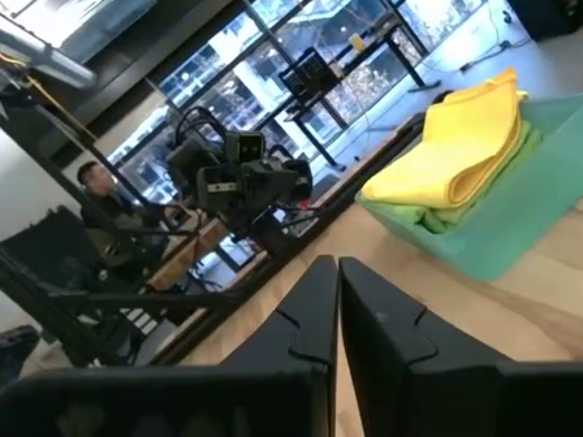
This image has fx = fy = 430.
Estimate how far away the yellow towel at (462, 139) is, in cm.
42.0
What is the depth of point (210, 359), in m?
0.665
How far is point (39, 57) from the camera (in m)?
3.078
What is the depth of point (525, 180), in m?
0.356
